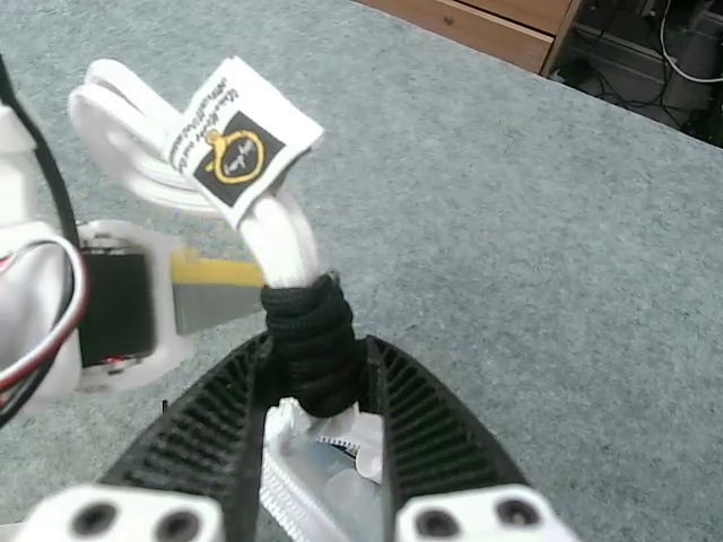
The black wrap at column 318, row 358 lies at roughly 120 millimeters from the camera.
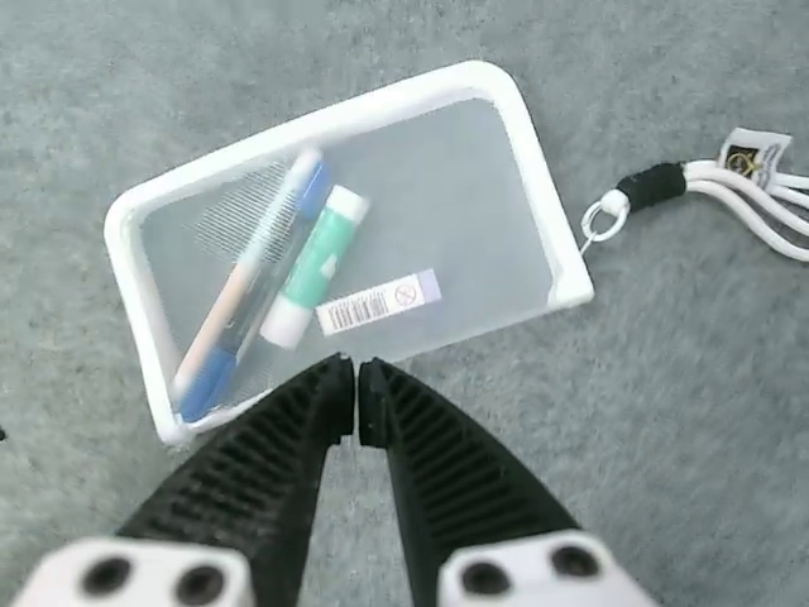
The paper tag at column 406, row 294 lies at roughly 283 millimeters from the camera.
